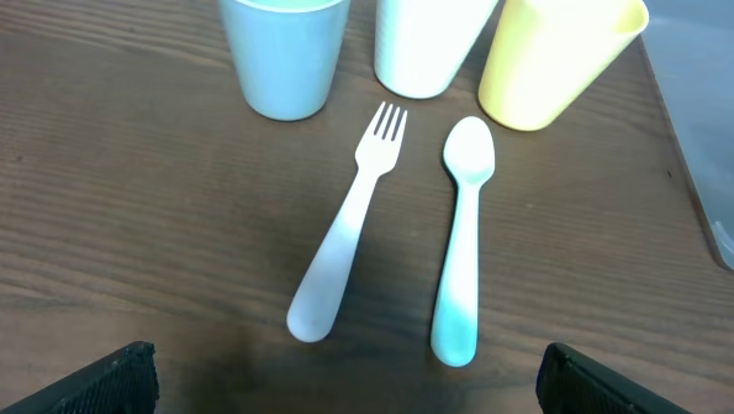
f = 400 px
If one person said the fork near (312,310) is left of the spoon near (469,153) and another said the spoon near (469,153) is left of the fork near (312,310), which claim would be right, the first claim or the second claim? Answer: the first claim
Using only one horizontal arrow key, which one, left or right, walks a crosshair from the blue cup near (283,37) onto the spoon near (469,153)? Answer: right
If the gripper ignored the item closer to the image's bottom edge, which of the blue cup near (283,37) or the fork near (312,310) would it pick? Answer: the blue cup
